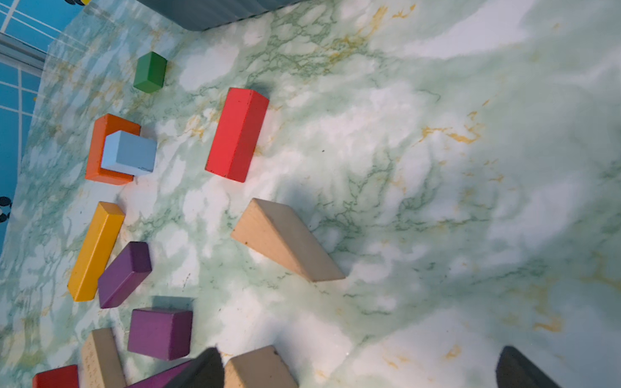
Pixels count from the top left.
1. For the spot at [446, 383] and the spot at [60, 200], whose distance to the camera is larger?
[1] the spot at [60, 200]
[2] the spot at [446, 383]
1
2. The spot at [293, 141] or the spot at [500, 337], which one's closer?
[1] the spot at [293, 141]
[2] the spot at [500, 337]
2
3. what is distance of the spot at [449, 150] to the camera
[1] 129 millimetres
[2] 278 millimetres
1
